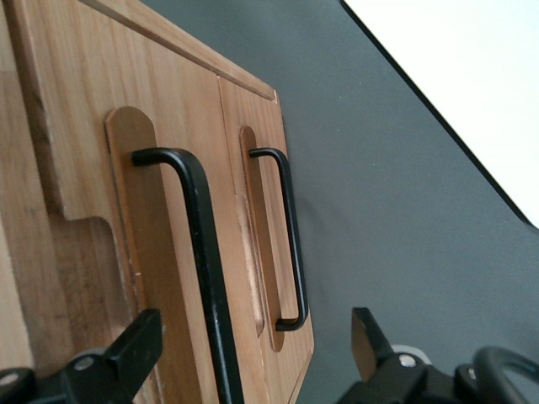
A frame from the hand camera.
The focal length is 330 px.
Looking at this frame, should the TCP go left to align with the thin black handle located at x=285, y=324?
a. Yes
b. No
b
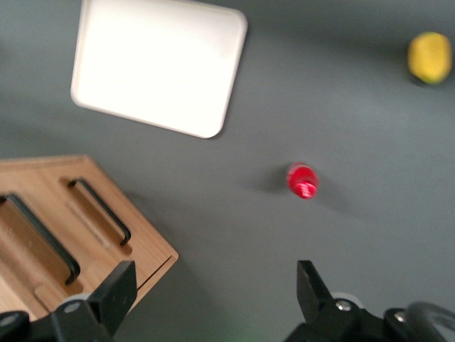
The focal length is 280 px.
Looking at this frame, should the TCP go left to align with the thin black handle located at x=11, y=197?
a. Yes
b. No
a
